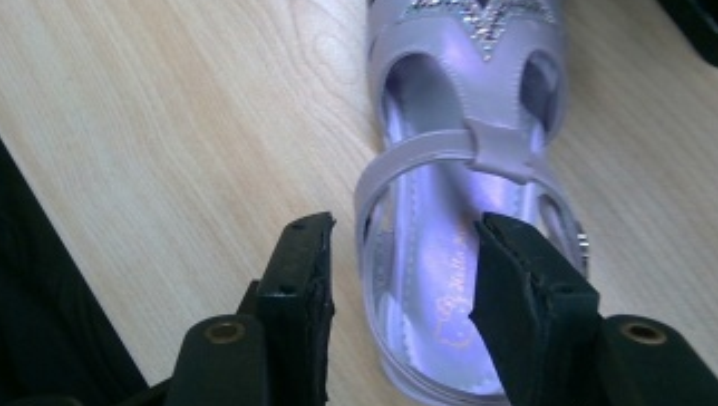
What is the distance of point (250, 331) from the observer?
0.07m

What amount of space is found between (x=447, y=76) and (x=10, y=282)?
9.50 inches

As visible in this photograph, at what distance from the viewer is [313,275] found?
82 millimetres

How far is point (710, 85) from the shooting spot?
189 mm

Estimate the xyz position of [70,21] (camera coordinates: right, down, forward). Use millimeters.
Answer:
(-122, -77, 209)

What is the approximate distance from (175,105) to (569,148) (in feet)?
0.53

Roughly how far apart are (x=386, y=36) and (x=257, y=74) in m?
0.07

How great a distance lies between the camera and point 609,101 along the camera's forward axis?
19.1 centimetres

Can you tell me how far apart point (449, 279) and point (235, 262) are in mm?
88

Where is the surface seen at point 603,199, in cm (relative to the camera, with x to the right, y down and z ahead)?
(9.5, -0.1, 18.7)

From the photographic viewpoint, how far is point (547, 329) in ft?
0.23

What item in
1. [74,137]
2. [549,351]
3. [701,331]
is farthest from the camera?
[74,137]

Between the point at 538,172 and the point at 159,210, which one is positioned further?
the point at 159,210

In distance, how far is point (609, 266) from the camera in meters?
0.18

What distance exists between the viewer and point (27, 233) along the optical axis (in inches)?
9.88

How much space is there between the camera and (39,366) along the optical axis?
0.787ft

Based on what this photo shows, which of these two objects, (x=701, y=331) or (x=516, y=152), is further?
(x=701, y=331)

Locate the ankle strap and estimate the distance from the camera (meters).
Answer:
[440, 148], 0.130 meters
